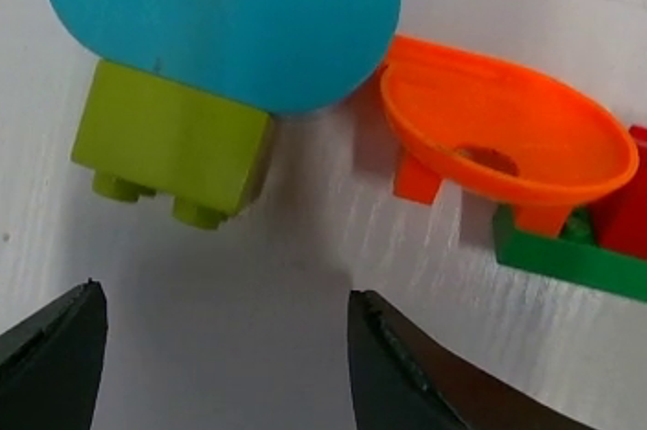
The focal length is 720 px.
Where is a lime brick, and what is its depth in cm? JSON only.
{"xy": [173, 138], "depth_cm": 12.5}
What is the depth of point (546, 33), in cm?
14.8
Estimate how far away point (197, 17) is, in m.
0.122
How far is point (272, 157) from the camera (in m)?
0.155
